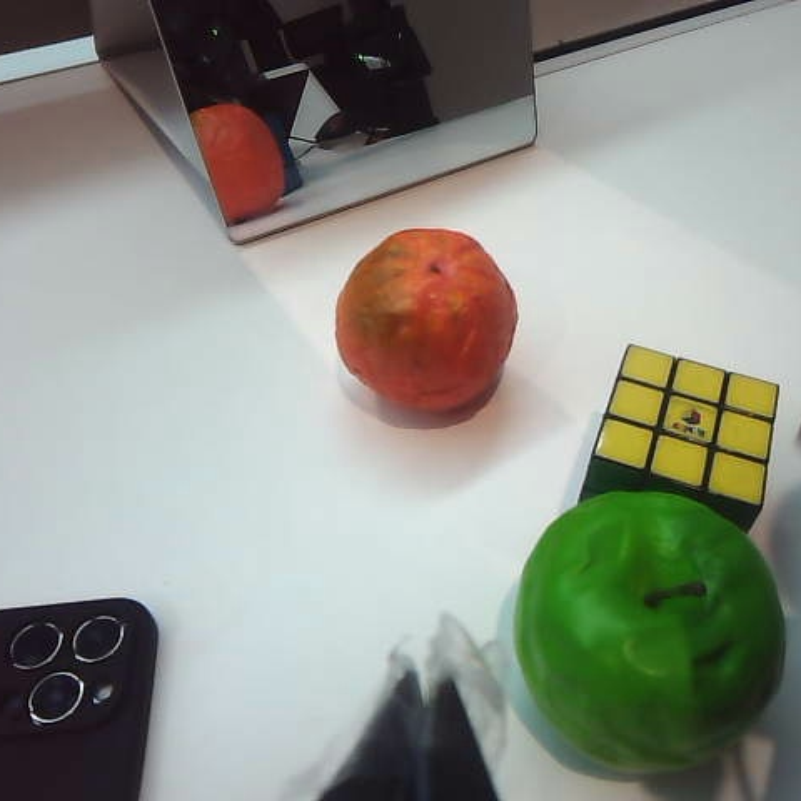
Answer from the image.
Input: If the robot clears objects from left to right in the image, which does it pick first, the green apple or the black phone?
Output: The black phone.
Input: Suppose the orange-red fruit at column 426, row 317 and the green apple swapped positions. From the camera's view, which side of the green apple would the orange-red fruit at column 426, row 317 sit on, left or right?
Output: Right.
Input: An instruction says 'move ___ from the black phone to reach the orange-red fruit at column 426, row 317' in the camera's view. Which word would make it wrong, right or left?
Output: Left.
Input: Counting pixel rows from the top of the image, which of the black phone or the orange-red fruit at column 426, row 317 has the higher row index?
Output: The black phone.
